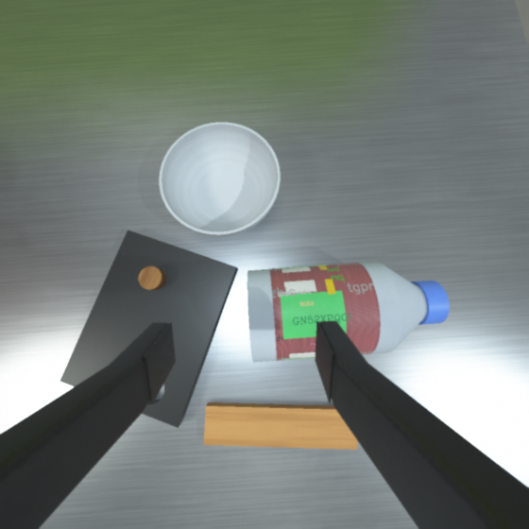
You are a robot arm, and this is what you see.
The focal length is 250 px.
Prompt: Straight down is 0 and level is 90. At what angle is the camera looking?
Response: roughly 10°

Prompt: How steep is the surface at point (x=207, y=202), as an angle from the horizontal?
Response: roughly 0°

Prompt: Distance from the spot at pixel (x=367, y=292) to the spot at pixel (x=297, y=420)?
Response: roughly 11.2 cm

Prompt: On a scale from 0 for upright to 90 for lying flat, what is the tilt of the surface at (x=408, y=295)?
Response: roughly 52°

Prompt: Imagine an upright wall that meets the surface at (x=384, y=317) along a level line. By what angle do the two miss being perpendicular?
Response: roughly 12°

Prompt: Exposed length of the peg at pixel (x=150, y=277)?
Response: roughly 1.0 cm

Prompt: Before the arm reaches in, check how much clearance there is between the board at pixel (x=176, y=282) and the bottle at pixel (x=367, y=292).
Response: roughly 1.5 cm

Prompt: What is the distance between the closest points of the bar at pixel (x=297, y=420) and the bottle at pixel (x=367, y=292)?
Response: roughly 4.1 cm

